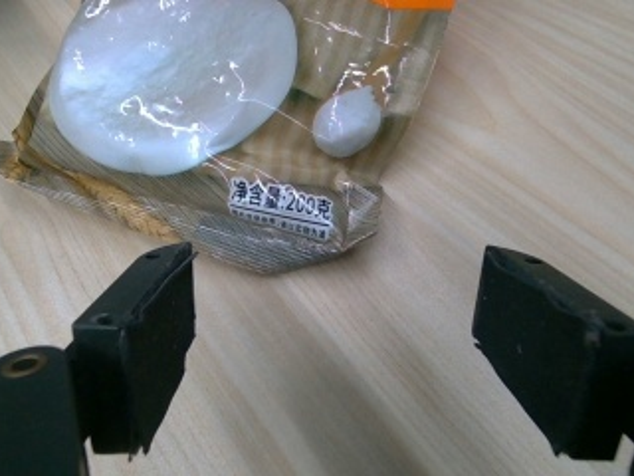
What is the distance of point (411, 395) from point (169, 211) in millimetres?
97

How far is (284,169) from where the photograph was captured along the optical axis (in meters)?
0.139

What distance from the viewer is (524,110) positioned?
17.0cm

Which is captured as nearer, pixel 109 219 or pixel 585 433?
pixel 585 433

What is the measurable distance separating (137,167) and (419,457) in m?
0.123

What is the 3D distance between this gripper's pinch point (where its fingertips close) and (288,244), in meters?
0.028

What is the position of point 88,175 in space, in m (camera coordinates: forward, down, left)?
(0.149, -0.022, 0.082)

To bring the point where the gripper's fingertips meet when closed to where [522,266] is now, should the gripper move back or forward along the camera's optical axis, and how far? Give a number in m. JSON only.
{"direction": "back", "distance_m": 0.029}

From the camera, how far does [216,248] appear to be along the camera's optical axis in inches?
5.64

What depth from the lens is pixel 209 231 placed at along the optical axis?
0.141 meters

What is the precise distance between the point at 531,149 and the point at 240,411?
0.447ft

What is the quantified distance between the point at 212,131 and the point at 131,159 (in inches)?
1.20

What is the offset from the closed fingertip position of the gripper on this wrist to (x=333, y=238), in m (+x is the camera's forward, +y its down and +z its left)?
(0.023, -0.006, -0.003)

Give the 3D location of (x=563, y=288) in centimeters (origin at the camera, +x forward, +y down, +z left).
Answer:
(7.6, 0.9, -4.2)

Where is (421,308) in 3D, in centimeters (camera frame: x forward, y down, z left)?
(13.8, 2.2, -3.3)

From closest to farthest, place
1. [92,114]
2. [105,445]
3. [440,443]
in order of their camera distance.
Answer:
[105,445]
[440,443]
[92,114]

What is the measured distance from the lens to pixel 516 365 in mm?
83

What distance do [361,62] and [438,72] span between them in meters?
0.047

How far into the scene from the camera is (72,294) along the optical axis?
0.475 feet

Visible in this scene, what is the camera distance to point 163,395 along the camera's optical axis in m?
0.075

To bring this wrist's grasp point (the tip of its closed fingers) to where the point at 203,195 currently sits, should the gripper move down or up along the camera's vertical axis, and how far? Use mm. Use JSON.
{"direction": "up", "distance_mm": 20}

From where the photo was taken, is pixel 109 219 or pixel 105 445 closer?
pixel 105 445

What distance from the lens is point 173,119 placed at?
13.6cm

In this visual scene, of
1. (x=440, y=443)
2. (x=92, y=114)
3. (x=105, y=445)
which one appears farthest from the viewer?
(x=92, y=114)

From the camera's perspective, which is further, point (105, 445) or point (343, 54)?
point (343, 54)

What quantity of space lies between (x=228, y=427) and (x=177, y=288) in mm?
63

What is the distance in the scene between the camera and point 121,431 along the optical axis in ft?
0.213
